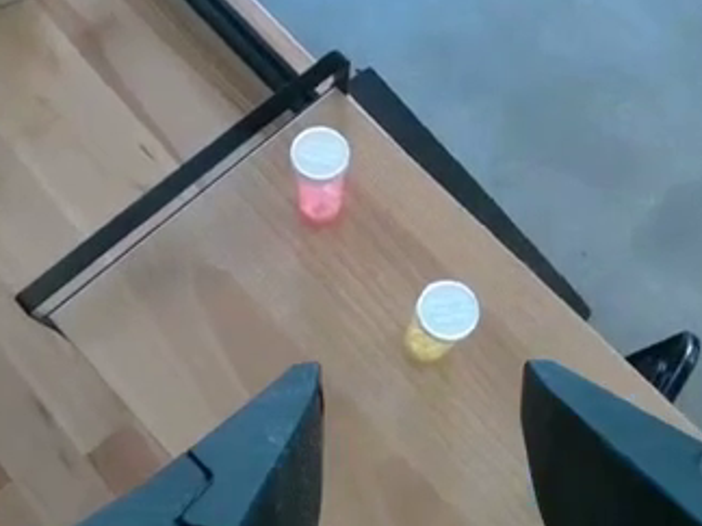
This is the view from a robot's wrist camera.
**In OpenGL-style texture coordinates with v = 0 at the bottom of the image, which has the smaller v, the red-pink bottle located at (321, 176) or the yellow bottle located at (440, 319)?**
the yellow bottle

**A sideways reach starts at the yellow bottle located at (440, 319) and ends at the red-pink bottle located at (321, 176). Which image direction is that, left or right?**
left

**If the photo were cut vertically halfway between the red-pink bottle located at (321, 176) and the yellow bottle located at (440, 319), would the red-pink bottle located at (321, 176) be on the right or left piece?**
left

